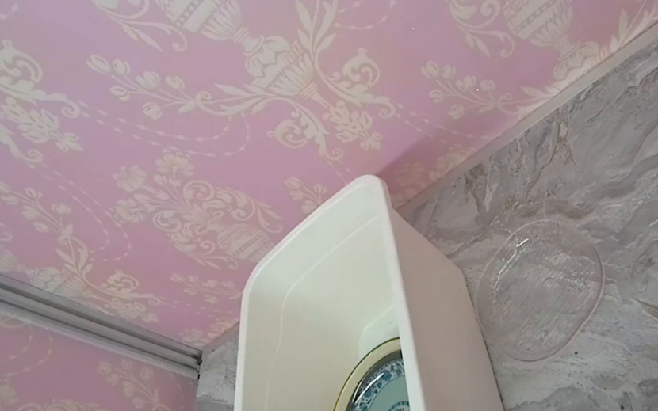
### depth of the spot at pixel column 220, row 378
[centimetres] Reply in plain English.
The spot at pixel column 220, row 378 appears at a camera distance of 98.6 centimetres.

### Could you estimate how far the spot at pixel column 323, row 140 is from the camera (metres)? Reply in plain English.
Along the camera's viewing axis, the spot at pixel column 323, row 140 is 0.753 metres out.

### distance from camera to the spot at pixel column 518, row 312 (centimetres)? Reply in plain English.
From where the picture was taken, the spot at pixel column 518, row 312 is about 56.7 centimetres away.

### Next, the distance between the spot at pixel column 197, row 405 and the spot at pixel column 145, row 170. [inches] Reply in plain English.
distance from the spot at pixel column 197, row 405 to the spot at pixel column 145, row 170 is roughly 16.9 inches

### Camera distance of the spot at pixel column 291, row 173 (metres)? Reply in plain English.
Relative to the camera, the spot at pixel column 291, row 173 sits at a depth of 0.798 metres.

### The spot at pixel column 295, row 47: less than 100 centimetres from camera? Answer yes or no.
Yes.

